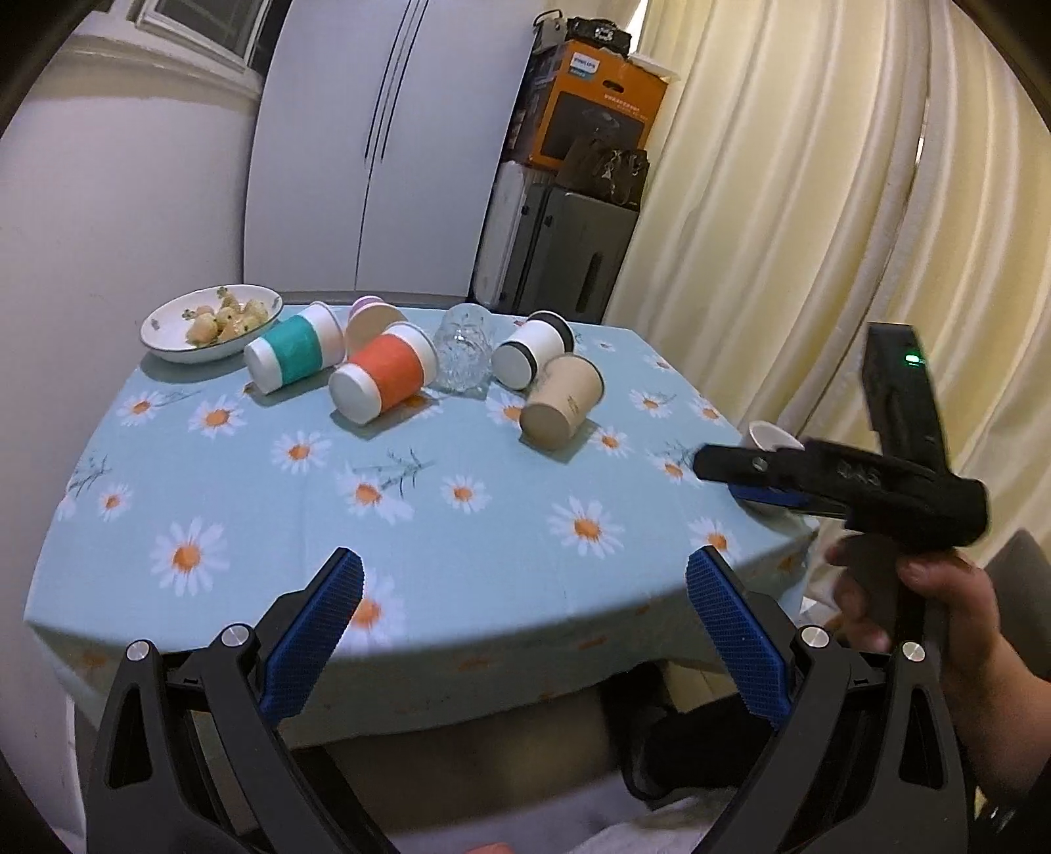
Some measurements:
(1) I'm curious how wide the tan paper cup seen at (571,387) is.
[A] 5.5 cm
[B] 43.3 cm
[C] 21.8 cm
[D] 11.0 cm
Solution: A
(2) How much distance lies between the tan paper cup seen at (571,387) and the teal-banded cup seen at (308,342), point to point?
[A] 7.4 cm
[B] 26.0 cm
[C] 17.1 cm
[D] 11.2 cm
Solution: B
